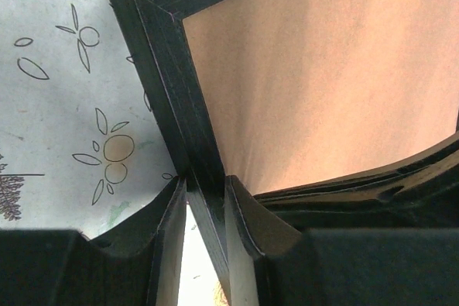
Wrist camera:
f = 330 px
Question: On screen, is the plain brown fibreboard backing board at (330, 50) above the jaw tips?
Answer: Yes.

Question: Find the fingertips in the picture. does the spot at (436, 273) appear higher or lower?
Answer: Lower.

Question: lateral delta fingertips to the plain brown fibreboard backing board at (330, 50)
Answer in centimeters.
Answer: Right: 7.2 cm.

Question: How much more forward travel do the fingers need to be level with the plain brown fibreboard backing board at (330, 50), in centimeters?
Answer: 8.0 cm.

